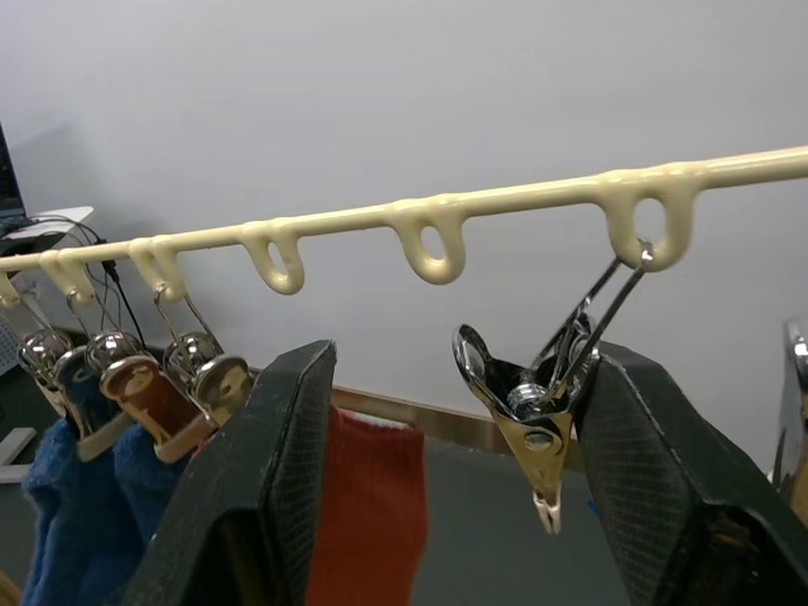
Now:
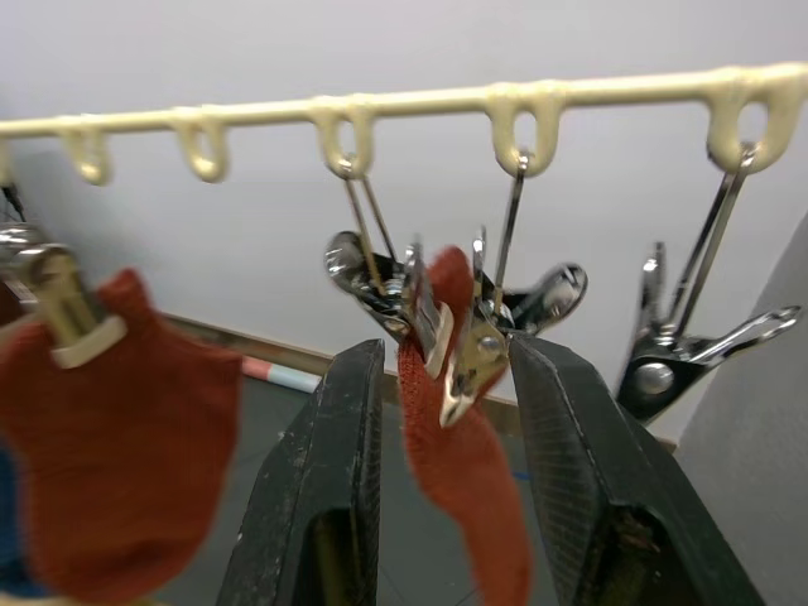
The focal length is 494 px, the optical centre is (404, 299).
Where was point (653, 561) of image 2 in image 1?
on the gripper
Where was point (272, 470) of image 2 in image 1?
on the gripper
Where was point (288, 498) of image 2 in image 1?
on the gripper
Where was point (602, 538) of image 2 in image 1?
on the gripper
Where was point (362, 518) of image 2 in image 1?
on the gripper
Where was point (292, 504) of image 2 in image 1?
on the gripper
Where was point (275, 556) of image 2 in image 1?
on the gripper
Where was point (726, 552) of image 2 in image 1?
on the gripper
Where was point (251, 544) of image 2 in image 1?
on the gripper
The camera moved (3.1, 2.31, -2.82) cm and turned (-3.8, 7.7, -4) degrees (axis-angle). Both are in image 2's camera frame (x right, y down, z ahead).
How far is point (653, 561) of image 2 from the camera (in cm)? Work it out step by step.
Same point in image 1: it moves with the camera, so can't triangulate
Depth ≈ 5.9 cm
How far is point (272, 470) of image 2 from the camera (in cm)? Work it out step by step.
Same point in image 1: it moves with the camera, so can't triangulate
Depth ≈ 6.7 cm
